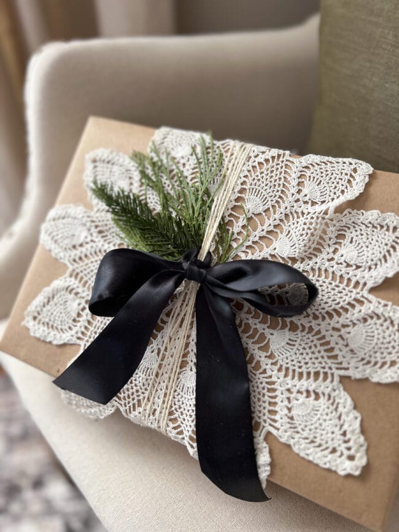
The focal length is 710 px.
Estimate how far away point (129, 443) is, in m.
0.61
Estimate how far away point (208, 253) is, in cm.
55.8
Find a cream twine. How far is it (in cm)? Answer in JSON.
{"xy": [188, 299], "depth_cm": 56.2}
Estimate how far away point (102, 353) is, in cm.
55.5
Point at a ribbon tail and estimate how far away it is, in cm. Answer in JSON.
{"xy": [224, 400], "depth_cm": 52.3}
